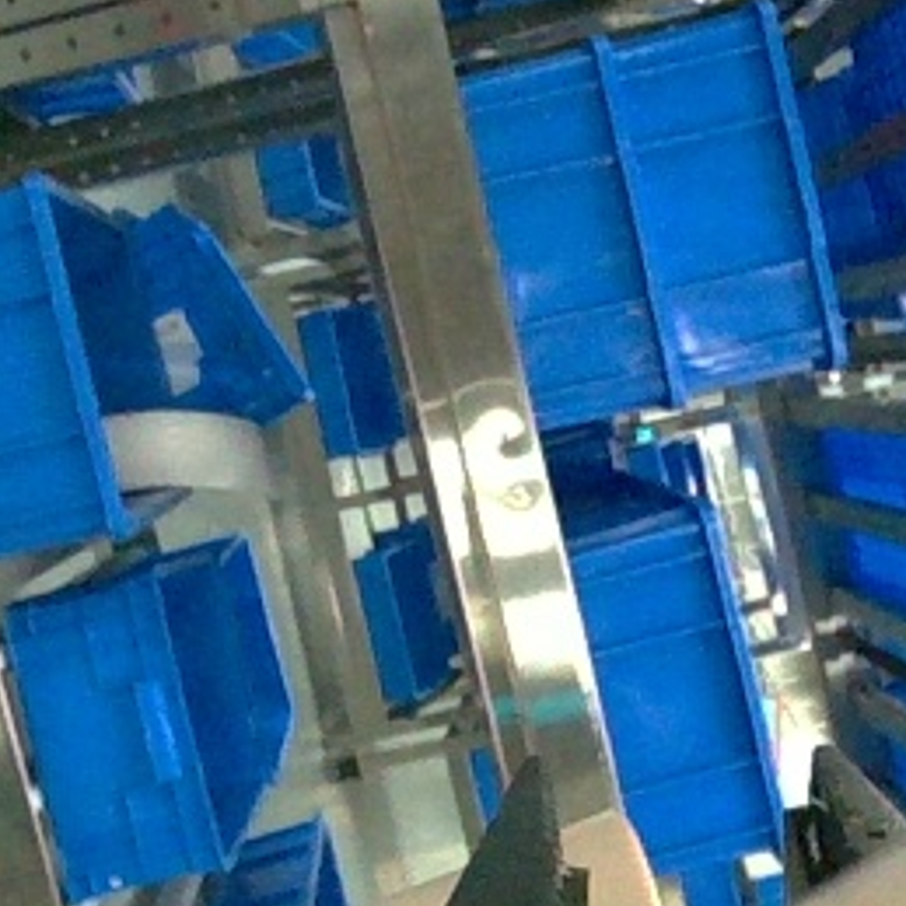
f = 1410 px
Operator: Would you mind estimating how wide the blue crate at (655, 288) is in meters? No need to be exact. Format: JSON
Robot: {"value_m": 0.3}
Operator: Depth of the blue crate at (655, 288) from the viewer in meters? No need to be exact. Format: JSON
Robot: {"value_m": 1.3}
